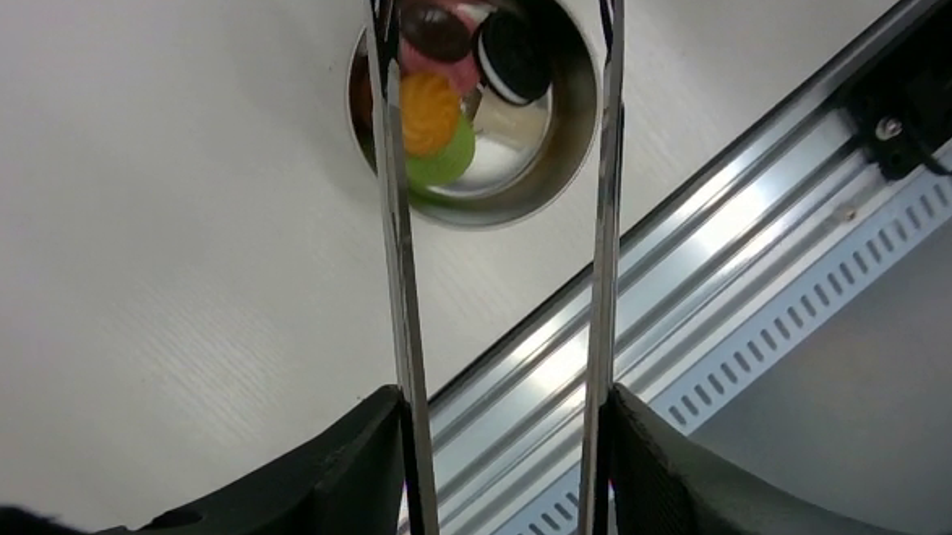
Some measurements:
(1) If we only count the gripper's forward direction, how far is the lunch box at (568,130) from the fingertips? Give it in millimetres.
Solution: 202 mm
(2) how far sideways is the lunch box at (568,130) from the tool tip
Give it in millimetres.
Solution: 33 mm right
